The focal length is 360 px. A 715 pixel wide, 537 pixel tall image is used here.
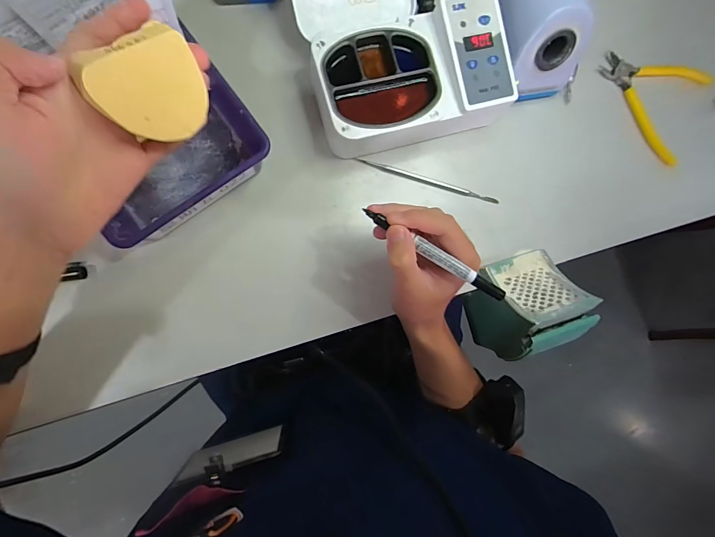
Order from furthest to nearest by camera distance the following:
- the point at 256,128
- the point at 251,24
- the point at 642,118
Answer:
1. the point at 642,118
2. the point at 251,24
3. the point at 256,128

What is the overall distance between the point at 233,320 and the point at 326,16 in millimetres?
321

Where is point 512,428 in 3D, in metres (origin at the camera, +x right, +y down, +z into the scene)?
(0.165, 0.171, 0.385)

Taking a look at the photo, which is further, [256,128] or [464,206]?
[464,206]

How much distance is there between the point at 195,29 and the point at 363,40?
0.179 metres

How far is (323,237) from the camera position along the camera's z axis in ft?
1.246

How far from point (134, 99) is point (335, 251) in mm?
212

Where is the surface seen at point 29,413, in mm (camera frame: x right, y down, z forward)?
(-296, 131, 327)

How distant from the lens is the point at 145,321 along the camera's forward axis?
359 mm

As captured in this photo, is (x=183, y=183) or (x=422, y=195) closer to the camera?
(x=183, y=183)

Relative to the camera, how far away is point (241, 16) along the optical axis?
0.386m

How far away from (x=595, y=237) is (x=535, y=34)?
2.419ft

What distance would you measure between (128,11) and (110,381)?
0.310m

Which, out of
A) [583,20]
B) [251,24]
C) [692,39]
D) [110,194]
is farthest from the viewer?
[692,39]

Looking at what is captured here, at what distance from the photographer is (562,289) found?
14.60 inches

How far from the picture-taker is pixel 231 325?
14.85 inches

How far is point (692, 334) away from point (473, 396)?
1464mm

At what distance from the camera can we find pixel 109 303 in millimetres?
351

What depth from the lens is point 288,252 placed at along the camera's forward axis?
38.2 cm

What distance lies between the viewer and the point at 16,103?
190 mm

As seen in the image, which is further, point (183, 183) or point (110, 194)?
point (183, 183)

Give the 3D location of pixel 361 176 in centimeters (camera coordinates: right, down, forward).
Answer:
(0.5, -9.9, 39.1)

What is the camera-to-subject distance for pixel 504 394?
1.230 feet
